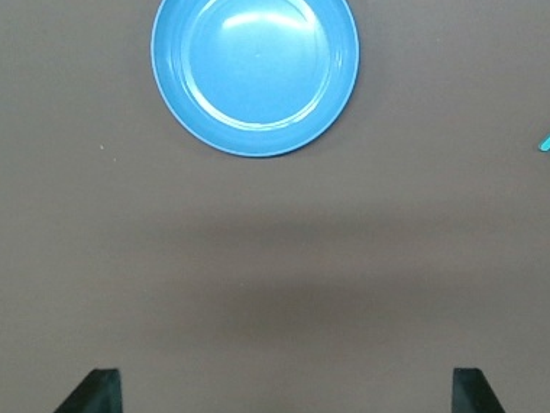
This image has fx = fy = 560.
Prompt: From the wrist camera view, is the blue plate @ (254,28) on the gripper's left side?
Response: Yep.

Prompt: In this camera frame, is the blue plate @ (254,28) above or below where the gripper is pointing, i.e. should it move up or down? Reply in plain English.
Response: Direction: up.

Prompt: How far ahead of the fingertips, in the direction they point, is the blue plate @ (254,28)? Reply in plain English.
Response: The blue plate @ (254,28): 39.6 cm.

